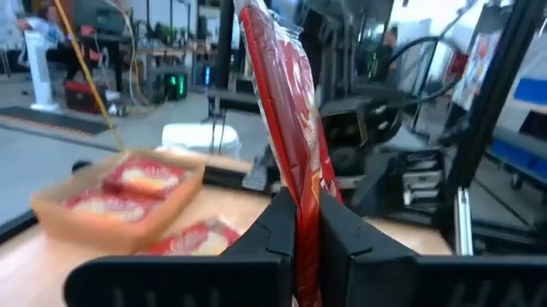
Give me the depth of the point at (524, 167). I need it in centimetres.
236.9 cm.

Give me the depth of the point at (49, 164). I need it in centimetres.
231.3 cm.

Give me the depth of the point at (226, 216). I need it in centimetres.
54.3 cm.

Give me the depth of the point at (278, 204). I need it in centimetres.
8.9 cm.

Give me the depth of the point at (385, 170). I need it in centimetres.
25.8 cm.

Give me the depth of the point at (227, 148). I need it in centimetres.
148.8 cm.

